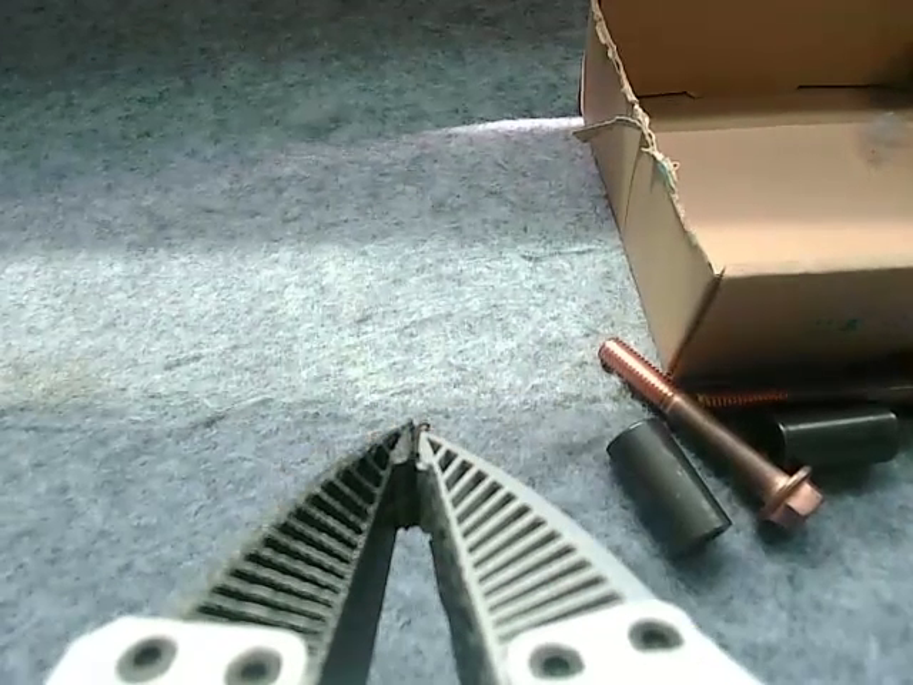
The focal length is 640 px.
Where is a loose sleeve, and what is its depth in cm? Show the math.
Location: (669, 485)
Opposite edges: (637, 505), (694, 467)
Size in pixels = sqrt((694 - 637)**2 + (505 - 467)**2) = 69 px
True size ~ 1.8 cm
Distance from the camera = focal length * true size / size in pixels = 640 * 1.8 / 69 = 16.7 cm
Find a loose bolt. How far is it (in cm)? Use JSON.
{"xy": [706, 435], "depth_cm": 18.5}
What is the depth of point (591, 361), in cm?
21.0
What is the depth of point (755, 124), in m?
0.27
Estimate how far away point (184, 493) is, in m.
0.19
